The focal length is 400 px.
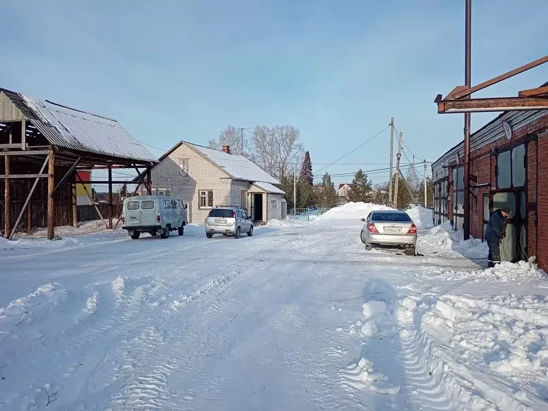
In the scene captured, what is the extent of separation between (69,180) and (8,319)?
78.6ft

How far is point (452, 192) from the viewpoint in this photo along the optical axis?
21.6 m

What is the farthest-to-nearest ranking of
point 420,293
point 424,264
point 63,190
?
1. point 63,190
2. point 424,264
3. point 420,293

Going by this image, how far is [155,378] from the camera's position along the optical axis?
14.0 ft

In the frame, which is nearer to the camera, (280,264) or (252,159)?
(280,264)

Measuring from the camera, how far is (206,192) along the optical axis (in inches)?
1346

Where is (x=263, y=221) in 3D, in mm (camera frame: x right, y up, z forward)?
(-957, -1496, 36656)

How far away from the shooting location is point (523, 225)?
10.8 m

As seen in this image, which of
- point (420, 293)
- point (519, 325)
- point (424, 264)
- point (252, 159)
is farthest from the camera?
point (252, 159)

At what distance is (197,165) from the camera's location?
34406 millimetres

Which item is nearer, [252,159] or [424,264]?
[424,264]

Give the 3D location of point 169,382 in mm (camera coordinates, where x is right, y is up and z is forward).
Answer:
(-1083, -1846, 4160)

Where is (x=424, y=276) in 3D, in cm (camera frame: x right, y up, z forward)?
(371, -175, 984)

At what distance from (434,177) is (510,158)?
1905 centimetres

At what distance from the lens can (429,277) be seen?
9695 mm

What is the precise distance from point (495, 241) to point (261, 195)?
2945 cm

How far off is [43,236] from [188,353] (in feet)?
60.5

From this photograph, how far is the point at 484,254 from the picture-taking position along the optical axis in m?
13.3

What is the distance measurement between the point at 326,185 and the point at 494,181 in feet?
212

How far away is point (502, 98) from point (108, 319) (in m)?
6.96

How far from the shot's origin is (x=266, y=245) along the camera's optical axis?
674 inches

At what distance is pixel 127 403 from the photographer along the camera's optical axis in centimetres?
373

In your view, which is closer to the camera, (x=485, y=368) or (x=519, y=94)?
(x=485, y=368)
